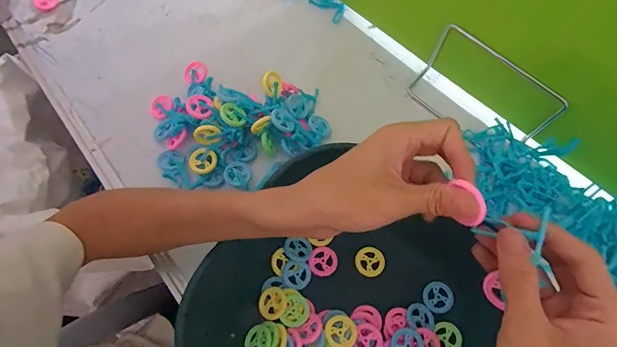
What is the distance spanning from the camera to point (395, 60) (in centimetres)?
49.1

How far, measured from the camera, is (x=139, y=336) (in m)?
0.499

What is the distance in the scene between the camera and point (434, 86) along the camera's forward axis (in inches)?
18.93

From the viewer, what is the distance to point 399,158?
9.46 inches

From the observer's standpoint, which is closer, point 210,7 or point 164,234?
point 164,234

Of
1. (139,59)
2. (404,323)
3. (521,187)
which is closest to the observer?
(404,323)

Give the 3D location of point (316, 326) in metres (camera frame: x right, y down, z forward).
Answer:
(0.008, 0.142, 0.356)

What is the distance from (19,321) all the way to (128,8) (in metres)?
0.426

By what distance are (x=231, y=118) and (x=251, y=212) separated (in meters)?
0.179

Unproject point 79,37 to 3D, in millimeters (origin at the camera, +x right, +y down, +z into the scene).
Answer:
(-303, -180, 505)

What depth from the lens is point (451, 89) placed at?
48.1 cm

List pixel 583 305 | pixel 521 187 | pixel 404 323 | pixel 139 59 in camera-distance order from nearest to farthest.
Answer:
1. pixel 583 305
2. pixel 404 323
3. pixel 521 187
4. pixel 139 59

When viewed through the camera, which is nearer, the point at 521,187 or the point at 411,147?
the point at 411,147

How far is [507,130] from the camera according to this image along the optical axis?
422 mm

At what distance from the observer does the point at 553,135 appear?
1.494 ft

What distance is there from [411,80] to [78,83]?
0.412 m

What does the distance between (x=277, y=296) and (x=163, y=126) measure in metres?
0.234

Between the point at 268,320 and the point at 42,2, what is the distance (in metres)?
0.516

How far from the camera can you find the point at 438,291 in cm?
38.4

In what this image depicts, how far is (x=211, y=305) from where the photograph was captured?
0.352m

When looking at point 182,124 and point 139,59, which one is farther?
point 139,59

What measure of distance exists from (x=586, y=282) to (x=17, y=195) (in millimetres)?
511

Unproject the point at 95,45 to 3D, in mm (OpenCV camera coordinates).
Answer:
(-277, -165, 495)
